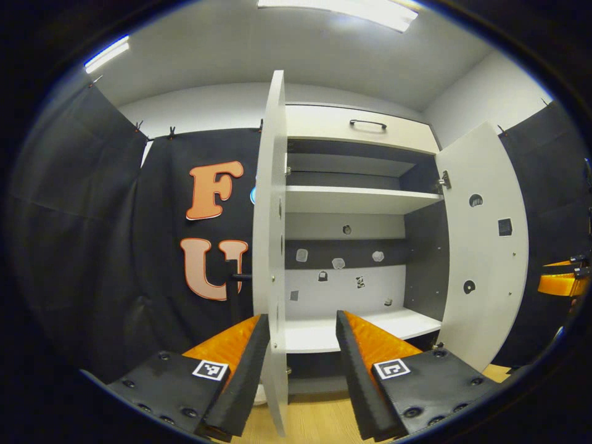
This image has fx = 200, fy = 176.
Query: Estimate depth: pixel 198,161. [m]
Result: It's roughly 0.922 meters from the lens.
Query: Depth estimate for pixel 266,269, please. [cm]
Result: Roughly 16.8 centimeters.
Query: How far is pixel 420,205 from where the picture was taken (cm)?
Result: 58.0 centimeters.
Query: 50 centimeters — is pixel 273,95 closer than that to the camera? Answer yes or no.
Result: Yes.
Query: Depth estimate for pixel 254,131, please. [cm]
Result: Depth: 102.8 centimeters.
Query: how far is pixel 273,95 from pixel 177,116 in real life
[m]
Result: It's about 2.115 meters.
